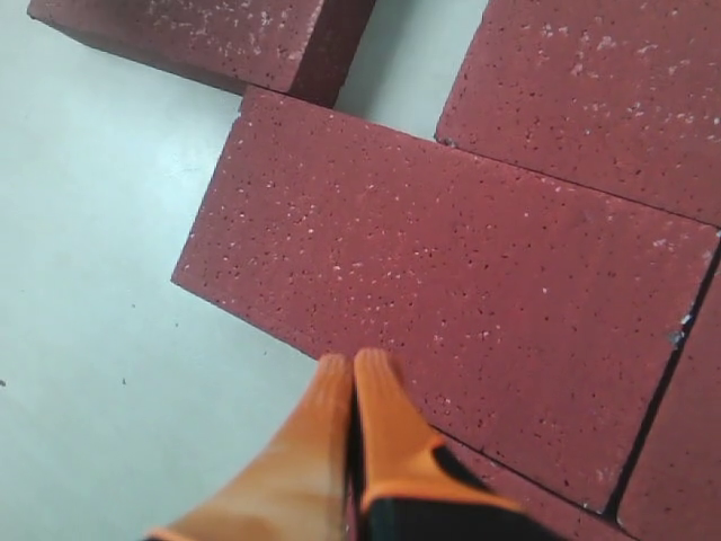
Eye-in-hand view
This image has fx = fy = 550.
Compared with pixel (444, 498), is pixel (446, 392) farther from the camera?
Yes.

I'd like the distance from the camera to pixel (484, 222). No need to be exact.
It's 251 mm away.

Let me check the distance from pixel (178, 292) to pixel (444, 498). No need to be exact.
~331 mm

